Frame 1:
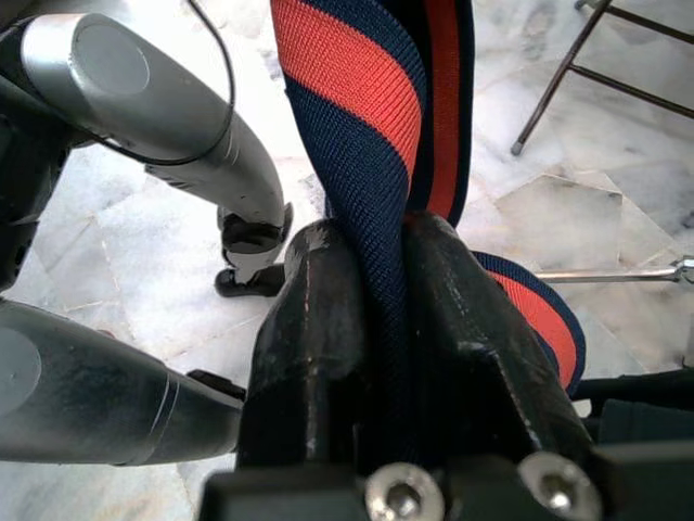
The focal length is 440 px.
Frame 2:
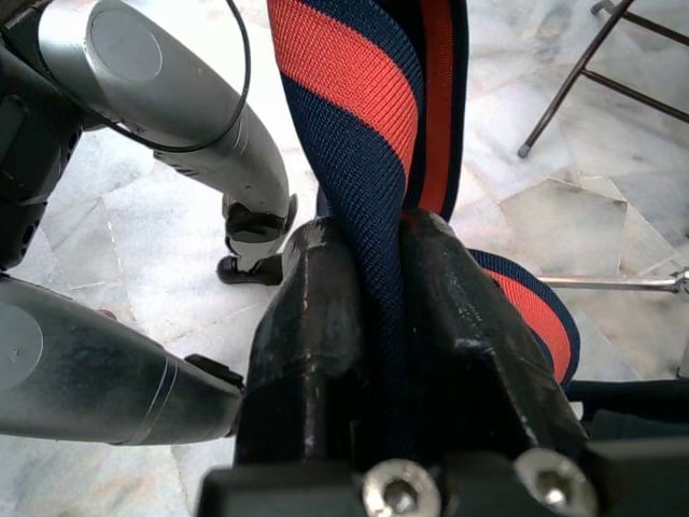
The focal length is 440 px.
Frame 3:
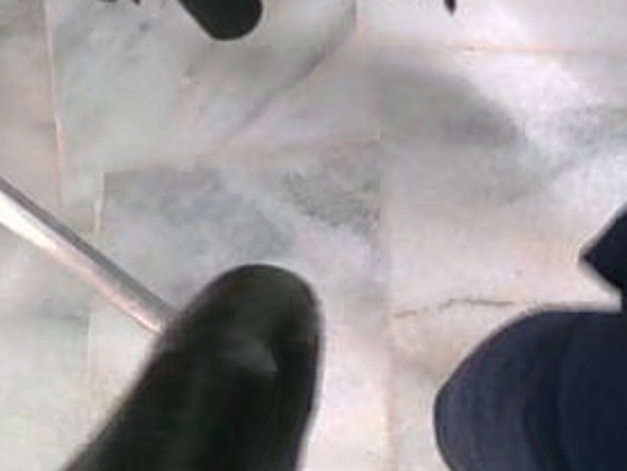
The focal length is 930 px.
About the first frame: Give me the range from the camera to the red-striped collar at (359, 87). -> 7.2cm.
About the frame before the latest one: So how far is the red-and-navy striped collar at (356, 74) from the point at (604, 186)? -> It comes to 121.4cm.
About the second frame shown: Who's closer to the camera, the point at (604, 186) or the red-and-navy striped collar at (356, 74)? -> The red-and-navy striped collar at (356, 74) is closest.
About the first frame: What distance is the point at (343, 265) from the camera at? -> Looks like 6.8cm.
